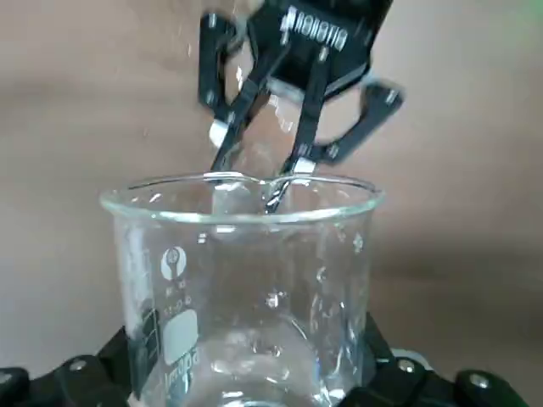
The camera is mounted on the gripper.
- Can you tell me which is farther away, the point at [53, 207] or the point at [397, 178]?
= point at [397, 178]
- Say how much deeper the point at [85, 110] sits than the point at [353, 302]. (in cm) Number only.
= 9.6
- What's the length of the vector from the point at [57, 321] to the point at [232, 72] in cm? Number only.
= 34.1
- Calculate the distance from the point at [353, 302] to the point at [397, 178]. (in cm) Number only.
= 19.5
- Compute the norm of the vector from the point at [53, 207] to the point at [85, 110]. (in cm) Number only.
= 11.8
